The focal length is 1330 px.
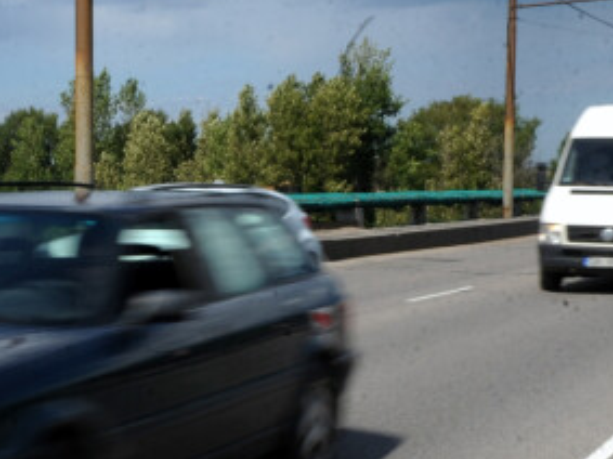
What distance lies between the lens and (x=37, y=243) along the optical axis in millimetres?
5435

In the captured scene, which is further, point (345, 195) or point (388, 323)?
point (345, 195)

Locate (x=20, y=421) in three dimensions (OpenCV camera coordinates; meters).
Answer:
(-0.96, 0.64, 4.38)

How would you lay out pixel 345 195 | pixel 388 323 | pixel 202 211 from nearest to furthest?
pixel 202 211
pixel 388 323
pixel 345 195

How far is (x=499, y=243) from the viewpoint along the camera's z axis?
33.4 metres

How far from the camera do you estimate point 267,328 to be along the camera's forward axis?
618 cm

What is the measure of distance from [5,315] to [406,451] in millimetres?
3361

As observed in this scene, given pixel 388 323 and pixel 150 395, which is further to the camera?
pixel 388 323

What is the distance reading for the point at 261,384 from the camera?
6101 mm

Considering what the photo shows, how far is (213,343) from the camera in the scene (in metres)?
5.66

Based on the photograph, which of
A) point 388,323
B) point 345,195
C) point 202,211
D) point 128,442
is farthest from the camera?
point 345,195

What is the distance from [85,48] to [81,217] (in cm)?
1325

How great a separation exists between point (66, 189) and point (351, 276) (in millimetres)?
14966

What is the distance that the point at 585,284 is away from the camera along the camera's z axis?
67.7 ft

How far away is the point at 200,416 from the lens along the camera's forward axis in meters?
5.54

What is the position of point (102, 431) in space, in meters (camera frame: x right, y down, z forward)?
(-0.75, 0.74, 4.83)

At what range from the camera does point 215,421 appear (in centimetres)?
568

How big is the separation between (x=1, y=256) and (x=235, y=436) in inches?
52.2

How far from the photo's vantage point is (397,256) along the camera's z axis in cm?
2668

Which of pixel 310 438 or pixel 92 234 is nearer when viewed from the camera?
pixel 92 234

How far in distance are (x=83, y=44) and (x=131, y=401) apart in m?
13.9

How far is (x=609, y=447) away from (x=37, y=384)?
4.58 meters

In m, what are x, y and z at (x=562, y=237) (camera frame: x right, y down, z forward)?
(3.48, 0.12, 18.54)
